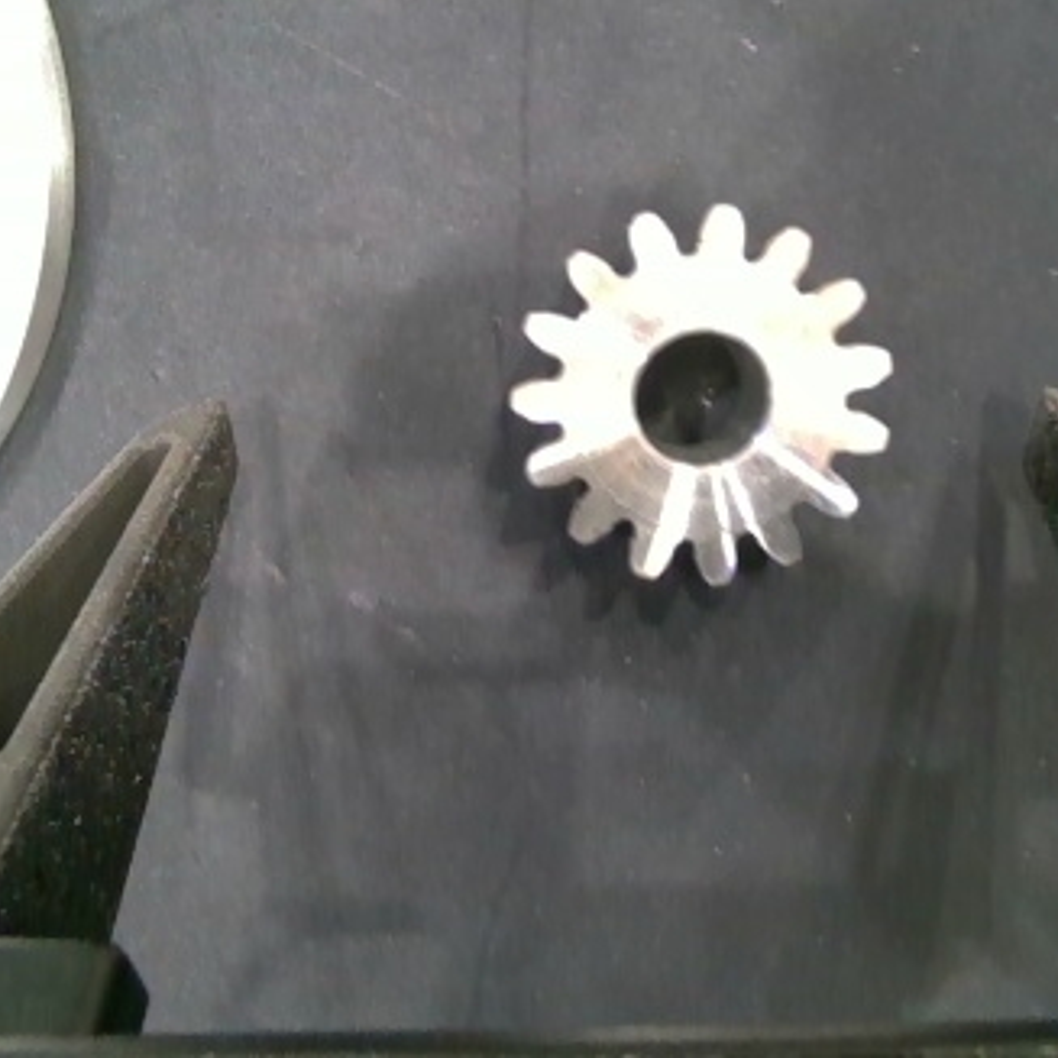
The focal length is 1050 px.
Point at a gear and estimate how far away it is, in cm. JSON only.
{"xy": [694, 406], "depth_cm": 13.7}
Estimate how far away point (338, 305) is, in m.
0.141
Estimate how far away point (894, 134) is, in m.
0.134
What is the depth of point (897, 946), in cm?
15.1
